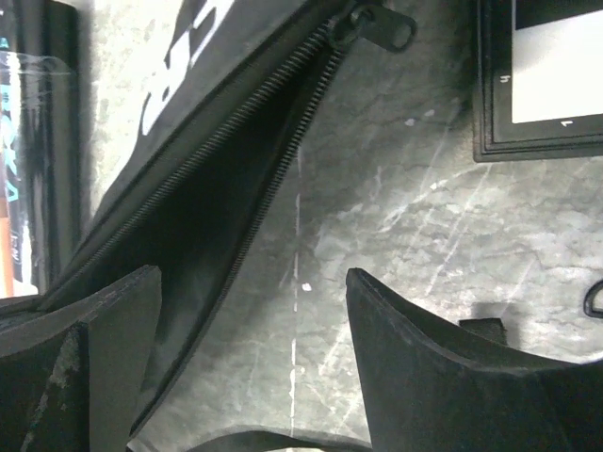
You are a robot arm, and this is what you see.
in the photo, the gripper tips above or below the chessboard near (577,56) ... Below
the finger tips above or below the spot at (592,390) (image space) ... Above
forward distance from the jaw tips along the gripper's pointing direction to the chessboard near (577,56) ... 6.4 centimeters
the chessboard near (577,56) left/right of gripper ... Right
